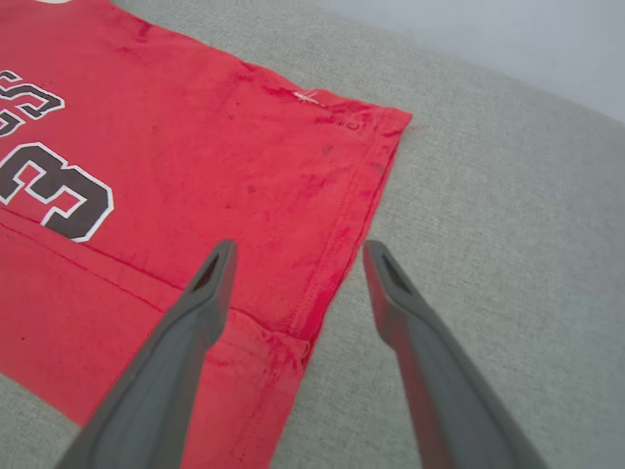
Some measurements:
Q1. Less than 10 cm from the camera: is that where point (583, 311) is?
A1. No.

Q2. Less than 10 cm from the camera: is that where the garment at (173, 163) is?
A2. No.

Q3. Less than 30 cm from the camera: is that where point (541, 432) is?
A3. Yes.

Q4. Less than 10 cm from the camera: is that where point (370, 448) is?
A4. No.

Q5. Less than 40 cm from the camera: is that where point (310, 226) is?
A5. Yes.

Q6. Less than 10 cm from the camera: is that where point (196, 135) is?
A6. No.

